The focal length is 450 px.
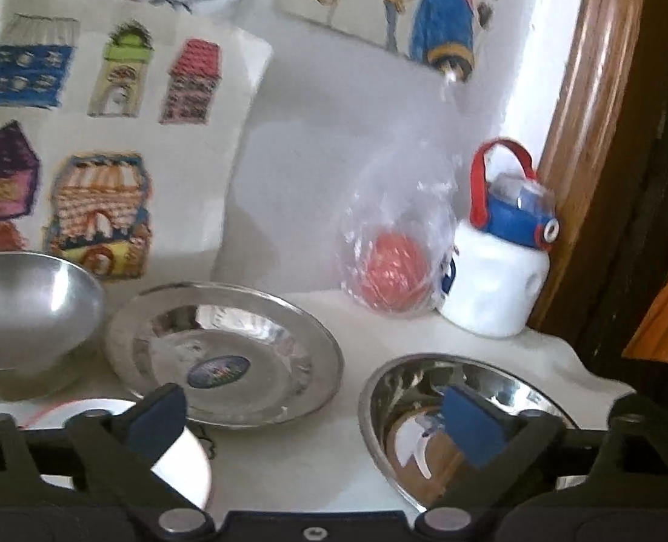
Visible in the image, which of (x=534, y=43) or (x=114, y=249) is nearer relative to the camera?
(x=114, y=249)

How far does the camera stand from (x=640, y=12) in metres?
0.358

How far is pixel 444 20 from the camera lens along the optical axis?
39.2cm

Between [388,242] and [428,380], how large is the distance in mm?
159

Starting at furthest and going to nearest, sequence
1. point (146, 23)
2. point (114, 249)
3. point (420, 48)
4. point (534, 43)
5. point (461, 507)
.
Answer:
point (534, 43)
point (420, 48)
point (114, 249)
point (146, 23)
point (461, 507)

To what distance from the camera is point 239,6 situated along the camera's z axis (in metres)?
0.278

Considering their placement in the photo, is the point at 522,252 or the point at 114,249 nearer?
the point at 114,249

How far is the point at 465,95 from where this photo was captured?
457mm

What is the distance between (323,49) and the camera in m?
0.336

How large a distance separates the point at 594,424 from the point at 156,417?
0.365 m

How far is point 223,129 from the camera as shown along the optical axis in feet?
1.052

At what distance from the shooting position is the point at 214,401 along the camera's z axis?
0.865 feet

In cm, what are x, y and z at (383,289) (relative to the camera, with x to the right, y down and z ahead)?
(4.5, 1.6, 41.1)

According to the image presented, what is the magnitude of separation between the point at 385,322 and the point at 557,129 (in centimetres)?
30.0

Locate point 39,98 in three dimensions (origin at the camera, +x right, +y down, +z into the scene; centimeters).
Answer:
(-18.4, -11.1, 22.7)

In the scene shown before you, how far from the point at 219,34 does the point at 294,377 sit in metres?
0.243

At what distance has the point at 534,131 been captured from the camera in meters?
0.485

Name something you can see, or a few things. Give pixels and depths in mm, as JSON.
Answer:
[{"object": "shallow steel dish", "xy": [408, 384], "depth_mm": 290}, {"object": "flat steel plate", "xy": [226, 354], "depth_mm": 311}, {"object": "deep steel bowl", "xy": [8, 318], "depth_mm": 225}, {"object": "white table", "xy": [359, 312], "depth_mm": 422}]
